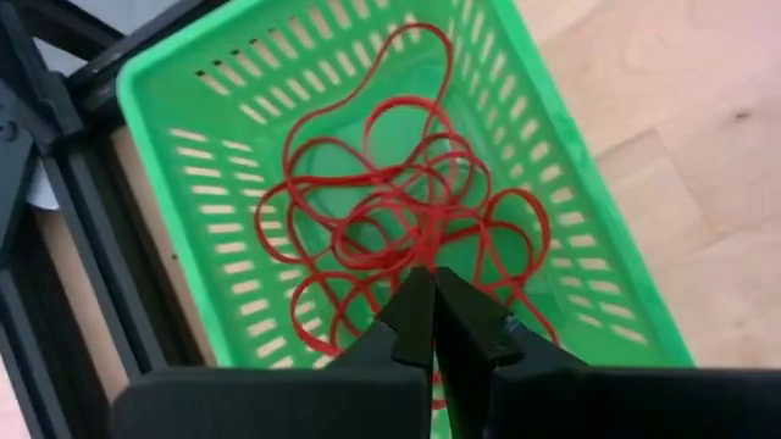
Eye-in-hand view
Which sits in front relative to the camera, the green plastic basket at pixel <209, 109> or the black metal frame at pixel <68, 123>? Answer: the green plastic basket
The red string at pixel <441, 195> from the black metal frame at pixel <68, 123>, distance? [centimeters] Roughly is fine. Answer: approximately 15 centimetres
